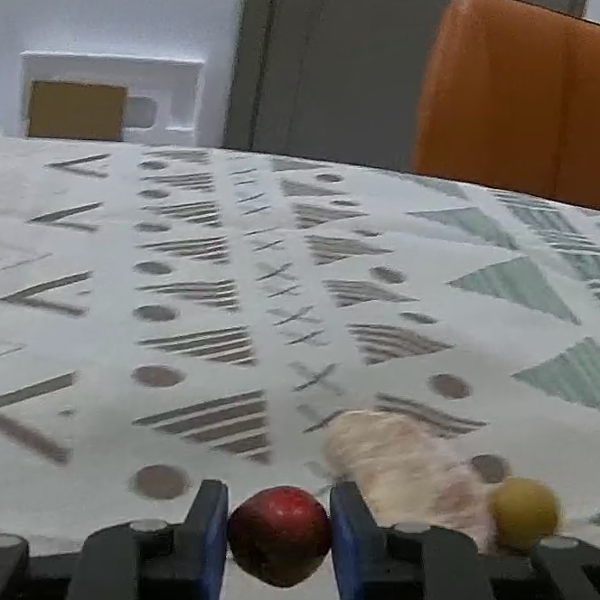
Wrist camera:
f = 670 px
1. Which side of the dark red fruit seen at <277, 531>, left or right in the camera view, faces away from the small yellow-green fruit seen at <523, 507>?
left
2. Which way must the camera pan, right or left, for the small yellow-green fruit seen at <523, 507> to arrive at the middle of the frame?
right
